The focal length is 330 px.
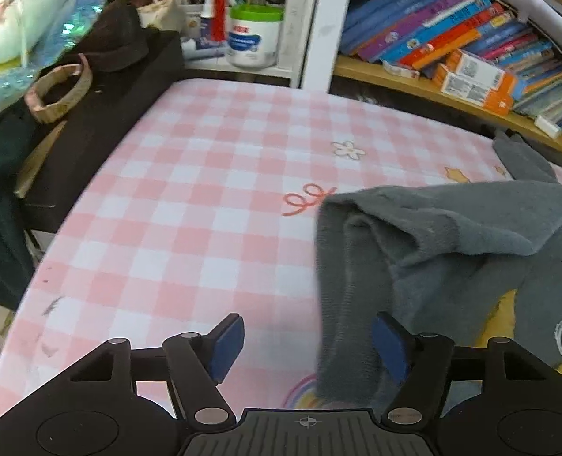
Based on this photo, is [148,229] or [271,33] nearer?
[148,229]

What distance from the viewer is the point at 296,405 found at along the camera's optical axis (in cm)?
16.8

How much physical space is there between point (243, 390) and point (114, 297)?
0.347 ft

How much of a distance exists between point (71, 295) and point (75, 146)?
16.0 cm

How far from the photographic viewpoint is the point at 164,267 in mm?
223

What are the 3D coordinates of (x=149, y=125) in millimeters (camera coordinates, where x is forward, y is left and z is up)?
(348, 153, 119)

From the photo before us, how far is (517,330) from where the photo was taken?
20.0 cm

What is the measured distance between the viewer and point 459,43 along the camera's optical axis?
0.435m

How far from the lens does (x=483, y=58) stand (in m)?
0.446

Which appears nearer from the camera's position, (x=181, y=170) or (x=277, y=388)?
(x=277, y=388)

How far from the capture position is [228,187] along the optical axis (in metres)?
0.288

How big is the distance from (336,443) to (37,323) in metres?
0.218

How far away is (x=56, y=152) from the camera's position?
270 mm

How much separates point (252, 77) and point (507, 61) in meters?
0.462

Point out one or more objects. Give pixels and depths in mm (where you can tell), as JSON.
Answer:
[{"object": "grey sweatshirt", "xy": [463, 253]}, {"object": "black box", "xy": [101, 86], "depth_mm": 323}, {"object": "pink checked tablecloth", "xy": [203, 209], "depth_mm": 266}]

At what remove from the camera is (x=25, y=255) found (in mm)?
261

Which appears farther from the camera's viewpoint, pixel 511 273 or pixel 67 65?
pixel 67 65

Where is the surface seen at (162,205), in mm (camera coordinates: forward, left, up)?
(263, 99, 19)
